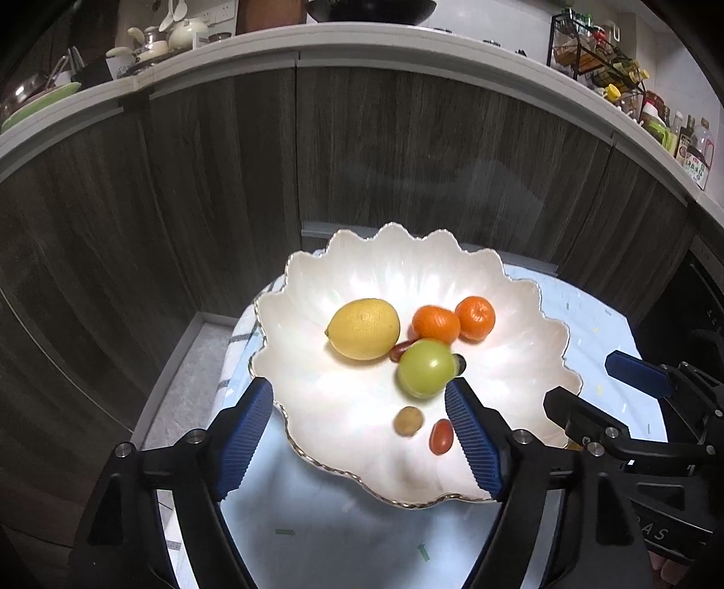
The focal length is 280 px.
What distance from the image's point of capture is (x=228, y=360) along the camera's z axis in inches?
9.86

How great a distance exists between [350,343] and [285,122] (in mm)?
401

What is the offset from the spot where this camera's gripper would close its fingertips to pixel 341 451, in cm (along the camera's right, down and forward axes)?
(-1.2, 6.5, 4.7)

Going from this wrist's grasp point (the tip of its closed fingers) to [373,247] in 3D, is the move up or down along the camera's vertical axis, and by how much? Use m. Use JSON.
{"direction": "up", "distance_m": 0.102}

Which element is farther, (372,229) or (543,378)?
(372,229)

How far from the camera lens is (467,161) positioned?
0.400 metres

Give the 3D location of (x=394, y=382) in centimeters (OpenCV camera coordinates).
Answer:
(3.2, 6.6, 24.1)

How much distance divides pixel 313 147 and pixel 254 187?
148 millimetres

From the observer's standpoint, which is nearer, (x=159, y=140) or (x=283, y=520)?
(x=283, y=520)

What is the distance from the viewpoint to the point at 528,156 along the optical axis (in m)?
0.363

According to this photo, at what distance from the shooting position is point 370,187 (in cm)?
46.5

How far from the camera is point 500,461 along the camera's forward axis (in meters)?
0.064

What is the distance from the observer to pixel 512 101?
0.991ft

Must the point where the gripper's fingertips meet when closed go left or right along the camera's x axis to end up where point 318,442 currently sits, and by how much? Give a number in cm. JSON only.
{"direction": "left", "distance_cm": 2.6}

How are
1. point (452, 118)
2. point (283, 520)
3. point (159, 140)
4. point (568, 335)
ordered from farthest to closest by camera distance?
point (159, 140) > point (452, 118) > point (568, 335) > point (283, 520)

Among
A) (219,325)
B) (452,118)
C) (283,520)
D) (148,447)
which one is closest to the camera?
(283,520)

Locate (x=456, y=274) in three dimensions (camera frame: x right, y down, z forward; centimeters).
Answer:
(11.3, -3.9, 30.7)

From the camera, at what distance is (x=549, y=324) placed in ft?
0.762

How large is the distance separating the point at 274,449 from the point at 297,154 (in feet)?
1.490

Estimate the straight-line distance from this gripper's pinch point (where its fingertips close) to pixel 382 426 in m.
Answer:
0.101

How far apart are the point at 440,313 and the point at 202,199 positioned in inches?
21.71

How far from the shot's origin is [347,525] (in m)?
0.156

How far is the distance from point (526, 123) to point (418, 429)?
47.9 cm

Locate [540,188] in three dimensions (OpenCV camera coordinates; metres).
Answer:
(0.335, -0.222, 0.399)

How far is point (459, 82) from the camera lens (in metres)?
0.303

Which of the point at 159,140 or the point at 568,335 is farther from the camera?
the point at 159,140

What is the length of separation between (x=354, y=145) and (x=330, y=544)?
515 millimetres
